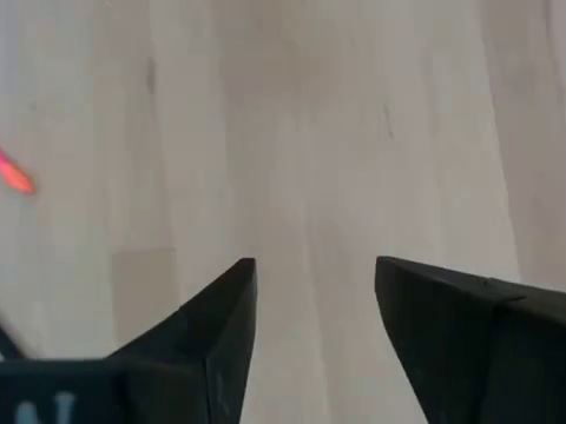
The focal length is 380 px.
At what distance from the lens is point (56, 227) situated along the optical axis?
0.270 metres

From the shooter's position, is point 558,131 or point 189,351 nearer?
point 189,351

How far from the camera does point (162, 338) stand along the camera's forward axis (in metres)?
0.060

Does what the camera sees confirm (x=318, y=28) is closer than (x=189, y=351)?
No

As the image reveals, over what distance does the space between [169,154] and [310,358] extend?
0.572 ft

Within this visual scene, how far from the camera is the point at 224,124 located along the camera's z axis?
270 millimetres

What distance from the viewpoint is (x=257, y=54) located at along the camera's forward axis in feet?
0.892

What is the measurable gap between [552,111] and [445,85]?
0.078 metres

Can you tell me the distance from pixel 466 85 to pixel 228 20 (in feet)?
0.584

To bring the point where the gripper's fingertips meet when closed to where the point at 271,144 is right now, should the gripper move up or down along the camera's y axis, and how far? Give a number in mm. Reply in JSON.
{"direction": "up", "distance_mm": 66}

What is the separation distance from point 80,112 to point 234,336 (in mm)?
262

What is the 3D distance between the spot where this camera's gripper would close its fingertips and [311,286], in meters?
0.158

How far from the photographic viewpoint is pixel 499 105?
266mm

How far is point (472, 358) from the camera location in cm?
6.2

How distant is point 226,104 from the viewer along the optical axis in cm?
27.1

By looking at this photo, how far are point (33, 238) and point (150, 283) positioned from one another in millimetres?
92

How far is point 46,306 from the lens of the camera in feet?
0.878

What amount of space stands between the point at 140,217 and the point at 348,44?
0.194m

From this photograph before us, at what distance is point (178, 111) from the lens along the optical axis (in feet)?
0.891

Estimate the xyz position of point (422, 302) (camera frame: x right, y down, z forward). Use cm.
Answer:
(2.9, 1.9, 7.9)

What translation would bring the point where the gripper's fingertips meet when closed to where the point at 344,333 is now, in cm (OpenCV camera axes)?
(3.2, 6.7, 15.2)

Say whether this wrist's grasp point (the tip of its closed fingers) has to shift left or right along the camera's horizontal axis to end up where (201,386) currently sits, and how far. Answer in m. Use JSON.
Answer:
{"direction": "left", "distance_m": 0.022}

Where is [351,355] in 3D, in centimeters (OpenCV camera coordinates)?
(4.7, 9.9, 26.1)

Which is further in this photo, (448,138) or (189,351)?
(448,138)

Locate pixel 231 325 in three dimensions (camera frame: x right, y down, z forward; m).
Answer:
(-0.010, 0.021, 0.071)
